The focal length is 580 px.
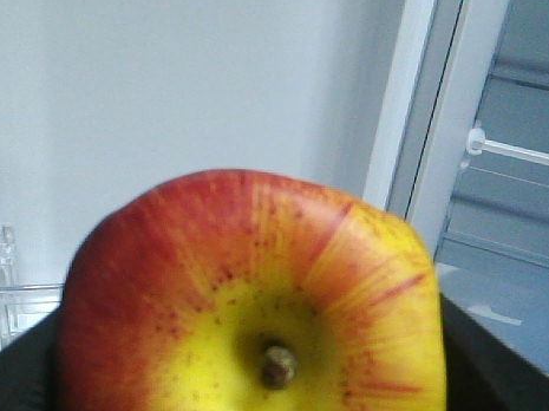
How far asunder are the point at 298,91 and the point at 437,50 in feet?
0.367

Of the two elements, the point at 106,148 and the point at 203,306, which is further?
the point at 106,148

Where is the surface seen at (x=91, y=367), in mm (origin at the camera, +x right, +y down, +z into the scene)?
(-26, 23, 84)

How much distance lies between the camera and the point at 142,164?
0.453m

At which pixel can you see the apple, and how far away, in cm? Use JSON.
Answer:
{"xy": [254, 323], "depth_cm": 8.8}

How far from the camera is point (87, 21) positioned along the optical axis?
0.387m

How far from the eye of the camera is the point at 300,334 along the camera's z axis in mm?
88

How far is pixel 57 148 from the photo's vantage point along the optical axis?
42.8 centimetres

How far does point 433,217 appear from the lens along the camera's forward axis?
57.7cm

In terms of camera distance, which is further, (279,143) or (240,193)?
(279,143)

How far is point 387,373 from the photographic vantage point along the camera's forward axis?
0.278ft

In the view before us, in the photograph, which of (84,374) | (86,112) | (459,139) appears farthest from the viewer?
(459,139)

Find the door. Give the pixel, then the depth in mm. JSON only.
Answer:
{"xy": [182, 60], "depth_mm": 415}

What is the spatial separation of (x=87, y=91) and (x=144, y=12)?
0.069 meters

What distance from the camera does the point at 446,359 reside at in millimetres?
89

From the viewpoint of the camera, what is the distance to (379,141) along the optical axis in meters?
0.436

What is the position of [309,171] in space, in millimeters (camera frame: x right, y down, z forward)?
(29, -28, 477)

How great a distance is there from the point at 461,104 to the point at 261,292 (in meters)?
0.476

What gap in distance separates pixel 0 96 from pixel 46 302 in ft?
0.574
